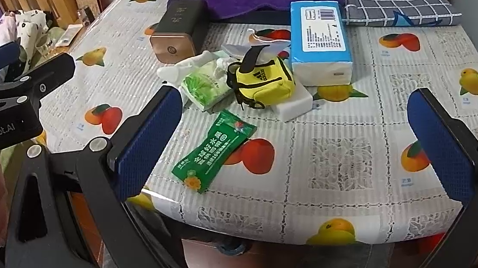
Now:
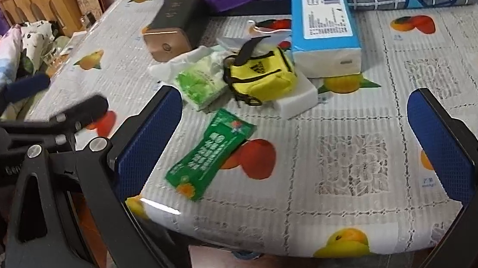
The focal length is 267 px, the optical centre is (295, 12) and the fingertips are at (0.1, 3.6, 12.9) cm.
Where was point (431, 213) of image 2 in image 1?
[408, 209]
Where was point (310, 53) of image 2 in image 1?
[307, 65]
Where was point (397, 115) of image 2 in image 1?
[381, 123]
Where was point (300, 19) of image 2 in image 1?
[299, 32]
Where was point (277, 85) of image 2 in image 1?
[279, 92]
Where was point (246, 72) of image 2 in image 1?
[250, 78]
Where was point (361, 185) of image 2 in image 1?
[349, 182]
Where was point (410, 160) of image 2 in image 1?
[391, 162]
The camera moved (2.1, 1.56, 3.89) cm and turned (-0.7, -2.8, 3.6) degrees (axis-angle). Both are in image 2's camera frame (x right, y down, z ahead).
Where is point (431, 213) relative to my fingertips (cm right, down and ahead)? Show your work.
Match in image 1: (408, 209)
Lens distortion: too large to triangulate
Depth by eye ≈ 18.4 cm
Right of the camera ≈ 13.7 cm
Down from the camera ≈ 20.3 cm
From the fingertips = (right, down, depth) - fingertips = (13.7, 20.3, 18.4) - (0.1, 3.6, 12.9) = (13.6, 16.7, 5.5) cm
Between the fingers? no
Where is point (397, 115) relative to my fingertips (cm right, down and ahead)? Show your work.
Match in image 1: (381, 123)
Lens distortion: too large to triangulate
Depth by eye ≈ 29.3 cm
Right of the camera ≈ 12.6 cm
Down from the camera ≈ 12.7 cm
From the fingertips = (right, down, depth) - fingertips = (12.6, 12.7, 29.3) - (0.1, 3.6, 12.9) = (12.5, 9.1, 16.4) cm
Between the fingers? no
